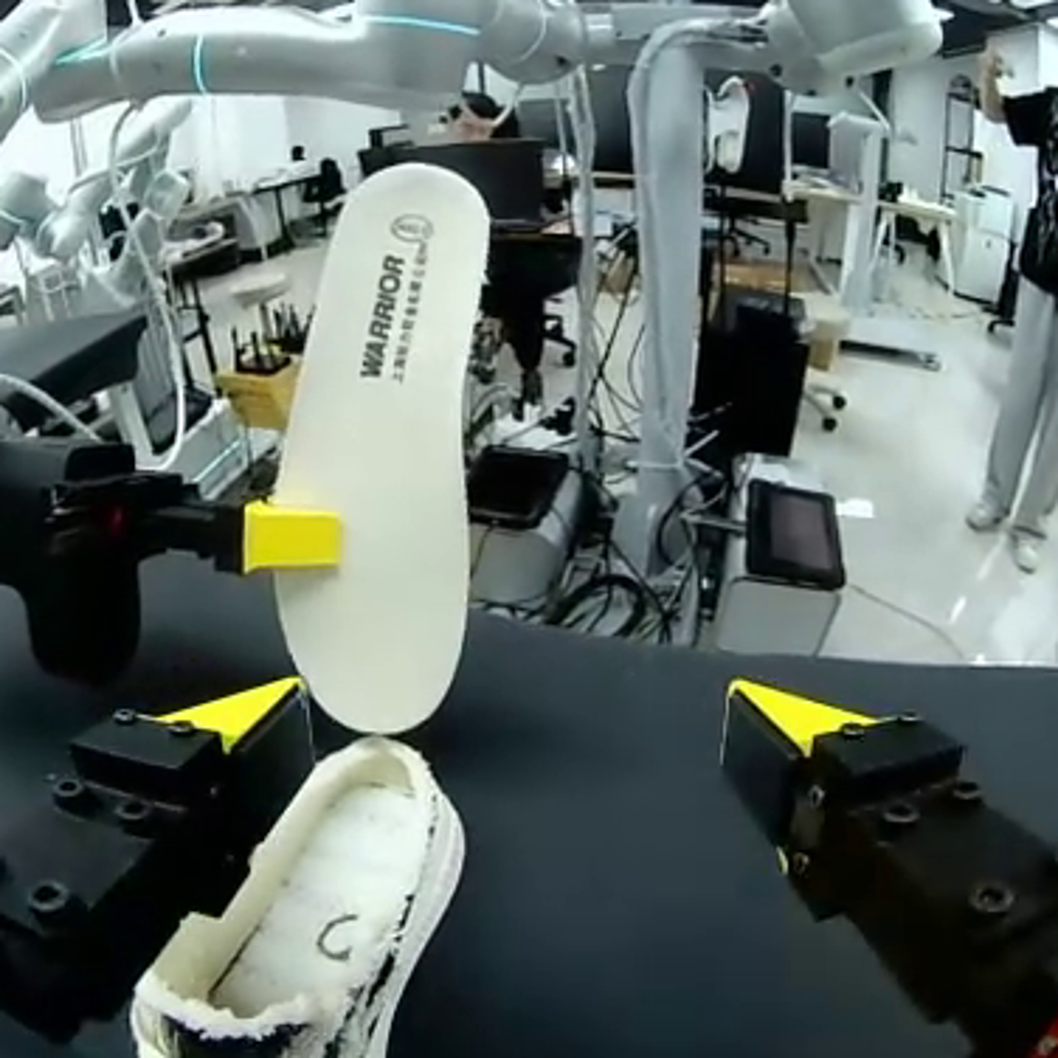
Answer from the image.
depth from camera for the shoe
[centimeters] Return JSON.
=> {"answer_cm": 18.5}
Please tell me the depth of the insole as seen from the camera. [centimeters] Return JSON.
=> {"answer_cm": 23.5}
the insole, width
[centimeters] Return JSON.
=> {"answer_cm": 7.3}
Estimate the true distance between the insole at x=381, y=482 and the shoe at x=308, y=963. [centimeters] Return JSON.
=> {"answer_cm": 22.2}
